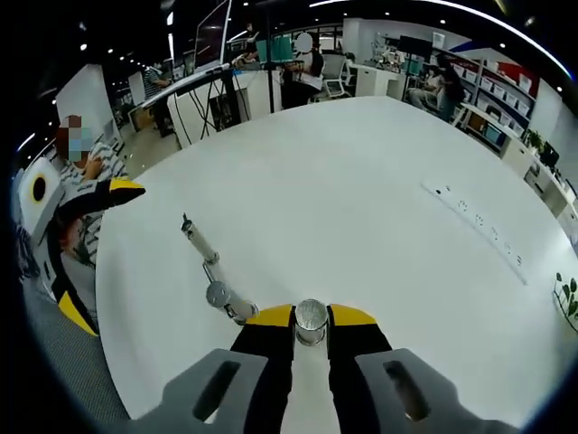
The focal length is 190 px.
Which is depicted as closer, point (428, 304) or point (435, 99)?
point (428, 304)

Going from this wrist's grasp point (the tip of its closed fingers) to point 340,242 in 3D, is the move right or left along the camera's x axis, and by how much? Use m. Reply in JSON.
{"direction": "right", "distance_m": 0.041}

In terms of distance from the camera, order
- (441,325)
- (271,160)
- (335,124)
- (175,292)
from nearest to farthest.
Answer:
(441,325)
(175,292)
(271,160)
(335,124)

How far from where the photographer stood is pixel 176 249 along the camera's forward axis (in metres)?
0.21

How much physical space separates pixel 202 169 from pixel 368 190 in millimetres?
301

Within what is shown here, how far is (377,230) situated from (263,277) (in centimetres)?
14.7

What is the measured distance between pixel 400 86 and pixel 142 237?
13.828ft

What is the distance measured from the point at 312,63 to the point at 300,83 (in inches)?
11.82

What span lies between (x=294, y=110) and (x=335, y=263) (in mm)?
501

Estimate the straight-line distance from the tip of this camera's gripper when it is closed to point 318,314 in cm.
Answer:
2.8

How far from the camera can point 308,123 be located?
1.448 ft

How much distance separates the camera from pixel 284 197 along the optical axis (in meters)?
0.27

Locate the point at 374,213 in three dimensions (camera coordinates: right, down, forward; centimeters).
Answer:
(9.9, -1.1, 24.2)

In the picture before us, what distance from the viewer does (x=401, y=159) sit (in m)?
0.33

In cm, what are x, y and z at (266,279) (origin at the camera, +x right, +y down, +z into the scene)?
(-3.4, 5.9, 18.8)

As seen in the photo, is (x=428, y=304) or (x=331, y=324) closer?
(x=331, y=324)

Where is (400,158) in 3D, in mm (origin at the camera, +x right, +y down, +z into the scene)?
(203, -128, 335)

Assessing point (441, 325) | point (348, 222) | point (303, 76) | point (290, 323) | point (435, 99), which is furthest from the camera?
point (435, 99)

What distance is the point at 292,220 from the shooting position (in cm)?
23.9

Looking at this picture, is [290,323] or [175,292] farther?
[175,292]

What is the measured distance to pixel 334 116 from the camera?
1.577 ft

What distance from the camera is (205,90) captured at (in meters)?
1.36

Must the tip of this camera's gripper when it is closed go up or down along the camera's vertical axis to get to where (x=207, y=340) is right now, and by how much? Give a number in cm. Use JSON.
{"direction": "down", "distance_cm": 5.4}

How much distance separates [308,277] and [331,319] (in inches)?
3.79

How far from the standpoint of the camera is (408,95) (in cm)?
269.4

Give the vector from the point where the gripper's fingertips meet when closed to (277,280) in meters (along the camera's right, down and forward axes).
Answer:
(-0.027, -0.002, 0.063)

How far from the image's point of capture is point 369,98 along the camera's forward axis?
0.67 meters
